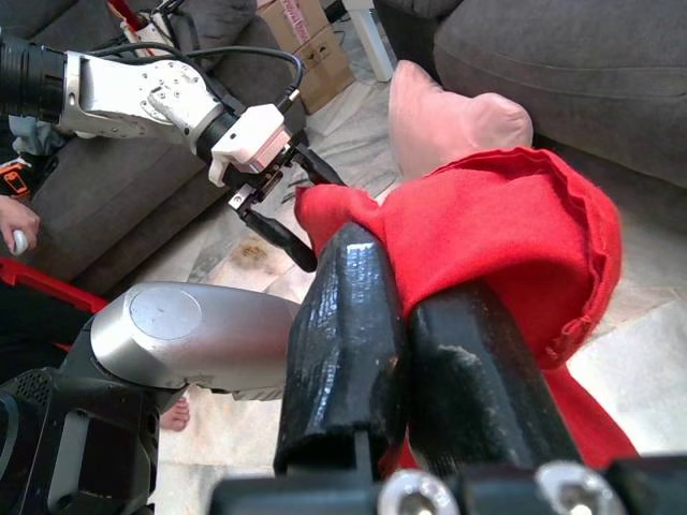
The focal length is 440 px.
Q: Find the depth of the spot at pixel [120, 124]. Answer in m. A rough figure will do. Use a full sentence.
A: From the lens, the spot at pixel [120, 124] is about 0.36m away.
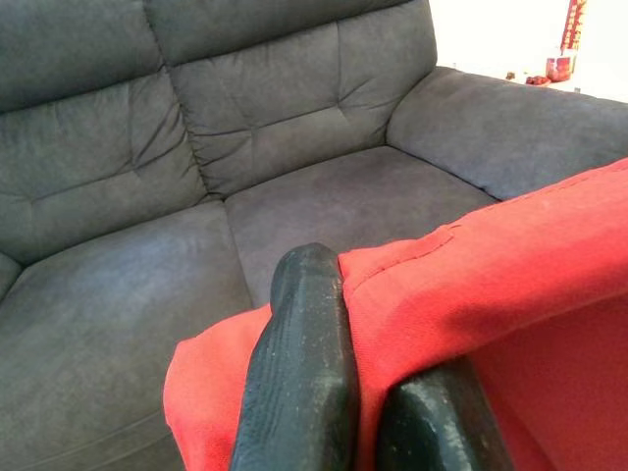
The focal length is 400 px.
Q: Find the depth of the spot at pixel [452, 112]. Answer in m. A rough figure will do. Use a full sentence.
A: From the lens, the spot at pixel [452, 112] is about 0.83m away.
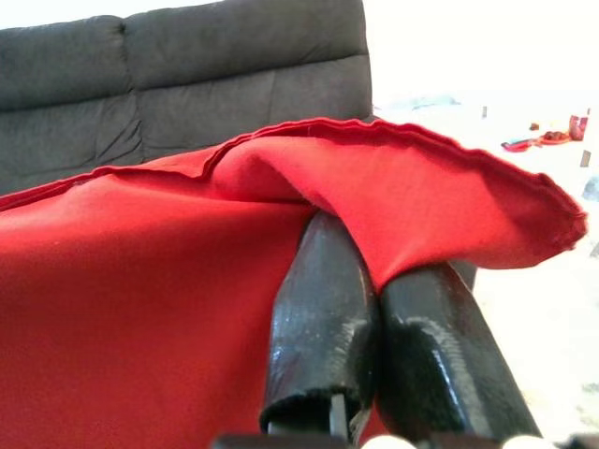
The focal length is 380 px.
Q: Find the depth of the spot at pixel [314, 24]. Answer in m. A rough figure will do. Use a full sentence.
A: From the lens, the spot at pixel [314, 24] is about 0.97m away.
